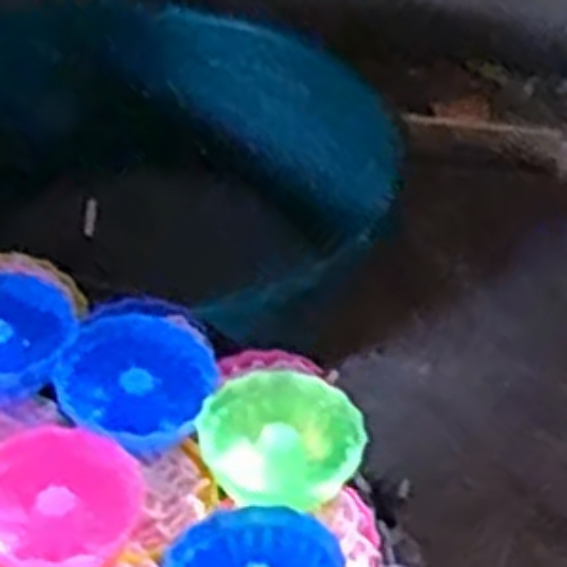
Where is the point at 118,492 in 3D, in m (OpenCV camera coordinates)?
(-0.060, 0.076, 0.450)

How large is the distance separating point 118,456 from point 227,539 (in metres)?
0.052

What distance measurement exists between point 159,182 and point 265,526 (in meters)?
0.769

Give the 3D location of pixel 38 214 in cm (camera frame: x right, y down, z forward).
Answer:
(-21.7, -6.1, 113.1)

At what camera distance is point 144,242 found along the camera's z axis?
1.197 meters

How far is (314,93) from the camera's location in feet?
3.950

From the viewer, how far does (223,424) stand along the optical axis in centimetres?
47.6

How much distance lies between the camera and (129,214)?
1.179m

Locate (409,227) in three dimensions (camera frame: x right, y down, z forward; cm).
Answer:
(12.9, -5.7, 126.6)

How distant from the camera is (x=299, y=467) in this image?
1.527 ft

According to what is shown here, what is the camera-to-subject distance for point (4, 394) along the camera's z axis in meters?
0.487

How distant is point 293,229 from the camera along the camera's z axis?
1244mm

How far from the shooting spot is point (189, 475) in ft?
1.586

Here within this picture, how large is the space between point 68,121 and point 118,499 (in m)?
0.710

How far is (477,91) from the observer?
1366mm

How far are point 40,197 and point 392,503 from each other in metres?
0.706
